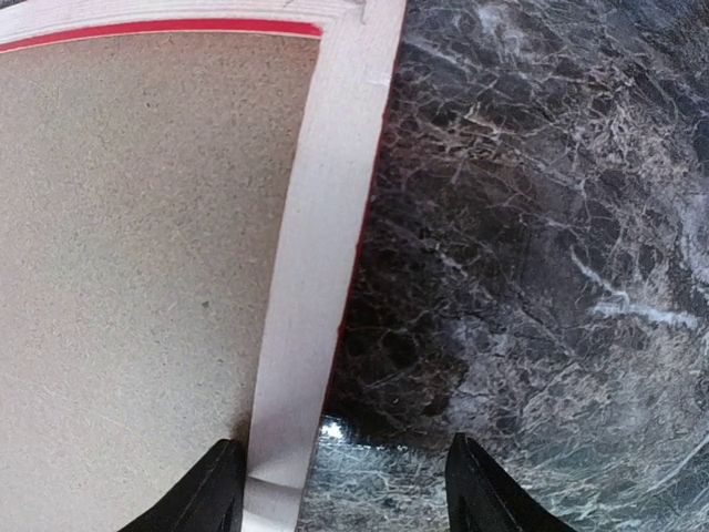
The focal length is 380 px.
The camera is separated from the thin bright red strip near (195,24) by 8.7 centimetres.
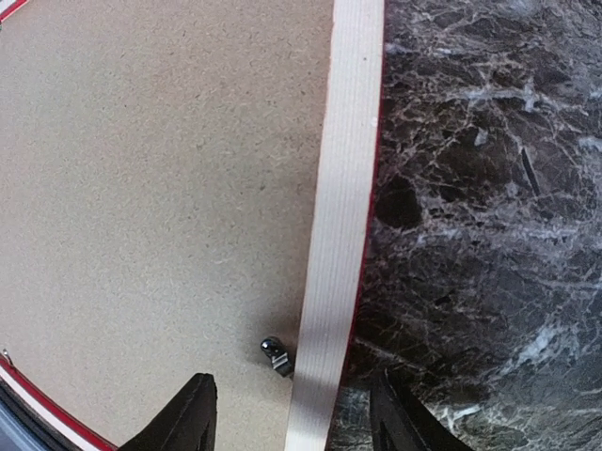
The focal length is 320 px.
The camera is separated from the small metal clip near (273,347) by 11.7 centimetres.
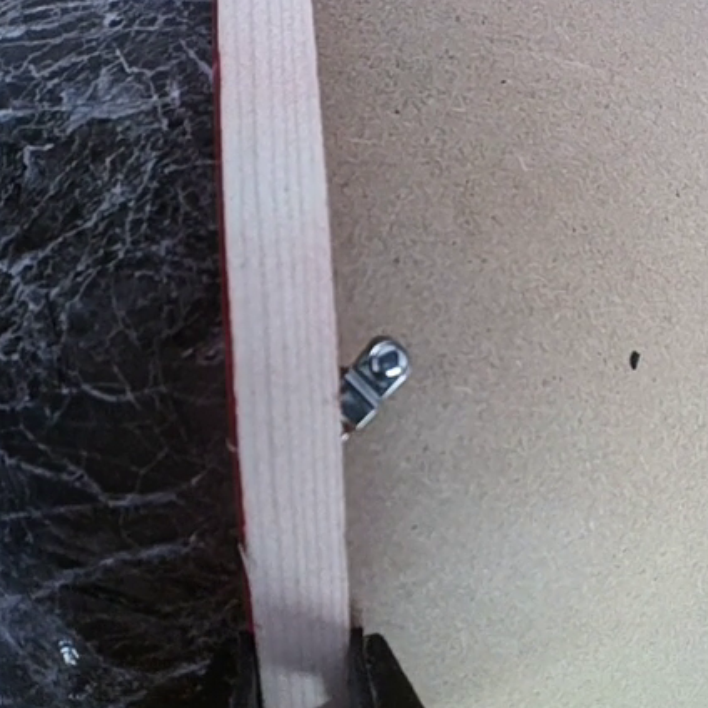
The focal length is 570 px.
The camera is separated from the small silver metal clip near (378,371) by 9.6 centimetres.
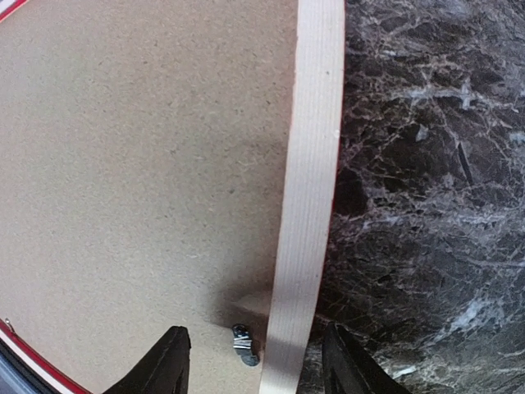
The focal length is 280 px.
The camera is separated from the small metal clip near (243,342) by 10.7 centimetres.
